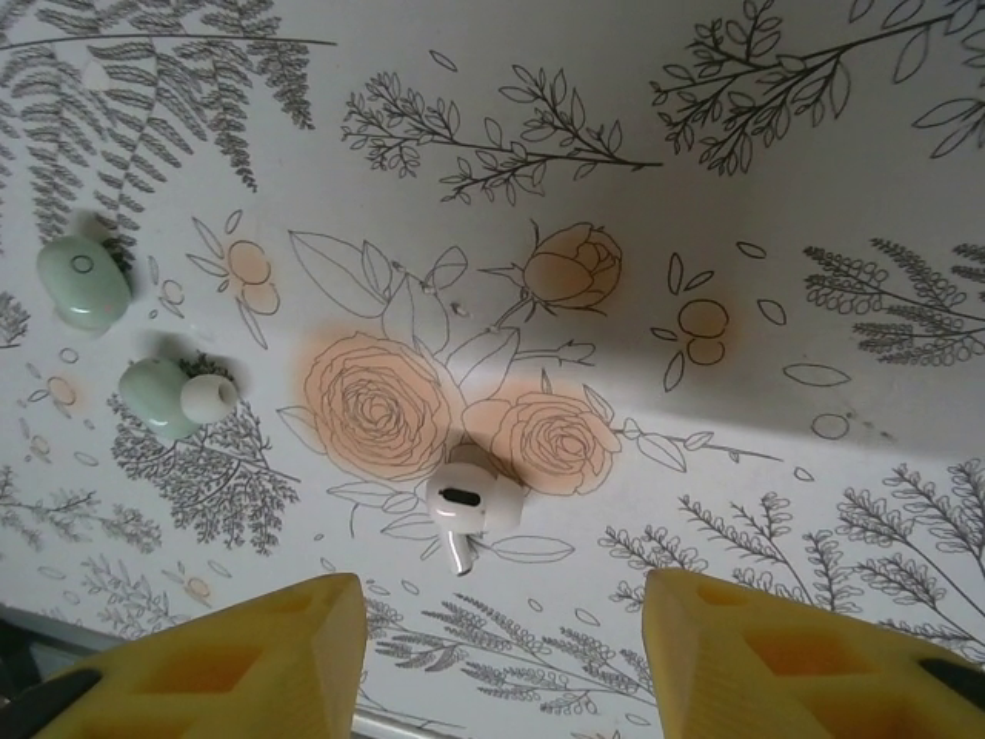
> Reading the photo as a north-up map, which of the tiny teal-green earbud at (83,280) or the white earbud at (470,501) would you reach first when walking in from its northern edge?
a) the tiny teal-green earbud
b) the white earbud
a)
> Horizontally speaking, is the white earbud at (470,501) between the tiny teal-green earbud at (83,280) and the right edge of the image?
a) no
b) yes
b)
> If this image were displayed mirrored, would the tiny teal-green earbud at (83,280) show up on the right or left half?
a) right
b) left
a)
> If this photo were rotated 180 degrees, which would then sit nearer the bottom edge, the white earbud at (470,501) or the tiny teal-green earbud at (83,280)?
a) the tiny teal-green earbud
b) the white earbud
a)
